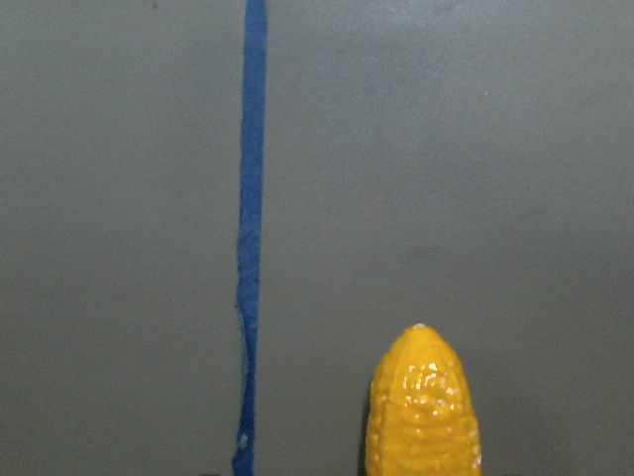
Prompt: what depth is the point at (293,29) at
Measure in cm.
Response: 19.4 cm

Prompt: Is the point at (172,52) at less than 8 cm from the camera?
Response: No

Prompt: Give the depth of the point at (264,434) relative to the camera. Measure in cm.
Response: 18.9 cm

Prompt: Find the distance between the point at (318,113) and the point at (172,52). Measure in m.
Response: 0.070 m

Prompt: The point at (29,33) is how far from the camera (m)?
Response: 0.205 m

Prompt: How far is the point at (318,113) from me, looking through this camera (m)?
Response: 0.192 m

